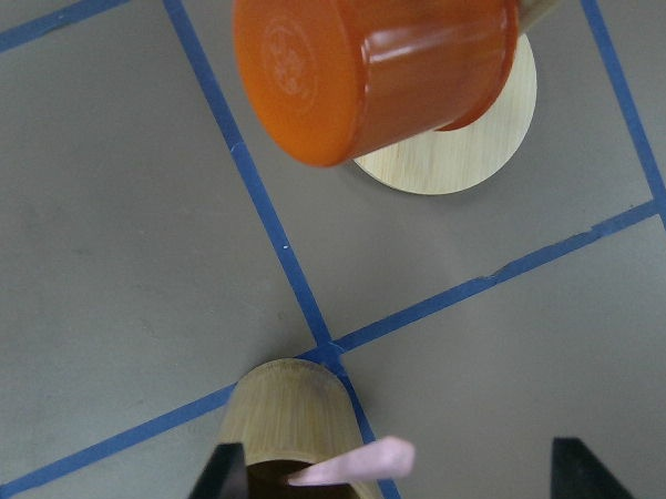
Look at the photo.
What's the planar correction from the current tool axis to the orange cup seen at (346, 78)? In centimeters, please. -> left 1.5, up 11.3
